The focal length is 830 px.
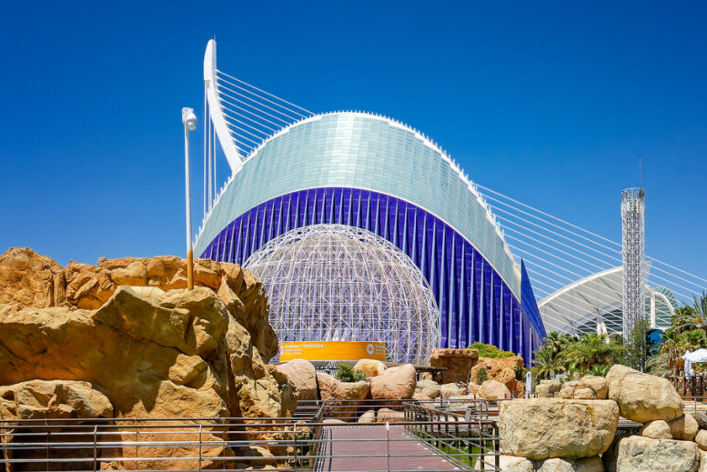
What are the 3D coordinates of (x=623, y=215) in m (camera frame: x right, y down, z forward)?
(25.61, -1.91, 77.75)

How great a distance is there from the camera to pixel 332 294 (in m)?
60.6

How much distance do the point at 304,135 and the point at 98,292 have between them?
6200 centimetres

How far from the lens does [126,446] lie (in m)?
13.8

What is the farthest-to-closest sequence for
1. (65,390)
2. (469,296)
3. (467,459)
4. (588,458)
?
(469,296) → (467,459) → (588,458) → (65,390)

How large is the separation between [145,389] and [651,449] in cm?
1211

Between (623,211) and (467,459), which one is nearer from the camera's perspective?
(467,459)

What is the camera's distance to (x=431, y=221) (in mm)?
73039

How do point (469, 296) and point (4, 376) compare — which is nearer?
point (4, 376)

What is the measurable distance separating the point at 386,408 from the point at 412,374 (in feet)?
8.92

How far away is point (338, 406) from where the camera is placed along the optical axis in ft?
106

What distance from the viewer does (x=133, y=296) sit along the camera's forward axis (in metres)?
16.0

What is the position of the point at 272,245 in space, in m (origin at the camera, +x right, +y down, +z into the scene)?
(-5.91, 0.67, 61.28)

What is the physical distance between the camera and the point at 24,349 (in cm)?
1616

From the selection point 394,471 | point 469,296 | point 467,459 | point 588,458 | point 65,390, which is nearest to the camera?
point 394,471

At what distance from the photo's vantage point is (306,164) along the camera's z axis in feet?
252

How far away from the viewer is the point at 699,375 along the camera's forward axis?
38692mm

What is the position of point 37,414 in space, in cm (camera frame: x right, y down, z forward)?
(-582, 329, 1560)

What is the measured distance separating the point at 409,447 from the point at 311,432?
2.67m

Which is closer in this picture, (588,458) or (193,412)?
(193,412)

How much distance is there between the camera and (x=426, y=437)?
21.3m

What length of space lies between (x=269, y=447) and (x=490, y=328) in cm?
5535

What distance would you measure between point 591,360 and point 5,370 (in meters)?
43.3
